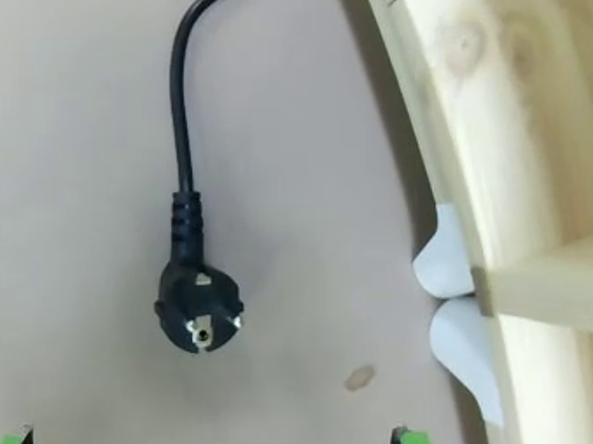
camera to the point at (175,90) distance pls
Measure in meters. 0.284
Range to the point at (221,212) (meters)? 0.289
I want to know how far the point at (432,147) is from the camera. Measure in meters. 0.260
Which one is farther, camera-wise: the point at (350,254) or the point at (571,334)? point at (350,254)
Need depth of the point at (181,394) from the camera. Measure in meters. 0.281
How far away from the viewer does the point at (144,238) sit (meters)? 0.280
